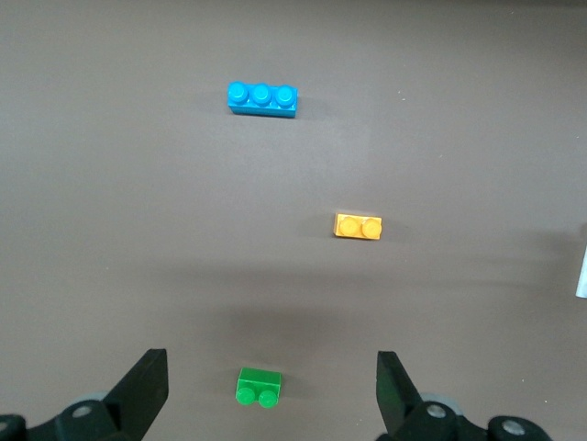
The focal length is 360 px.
Query: Camera distance of the yellow block located at (349, 225) in centimetres?
Result: 49.5 cm
Query: Camera distance of the small green two-stud brick located at (258, 385) in centimetres?
Result: 51.5 cm
Query: Camera distance of the blue brick located at (263, 100) in centimetres?
Result: 47.9 cm
Query: Lateral offset, tool tip to the small green two-stud brick located at (258, 385) in centimetres?
Result: 4.6 cm left
Query: what's the in-plane offset to the blue brick located at (263, 100) from the tool tip's line
(Unit: centimetres)
Result: 3.4 cm left, 20.1 cm up
Query: Which direction, left or right, aligns the end effector with the yellow block located at (349, 225)?
Result: right
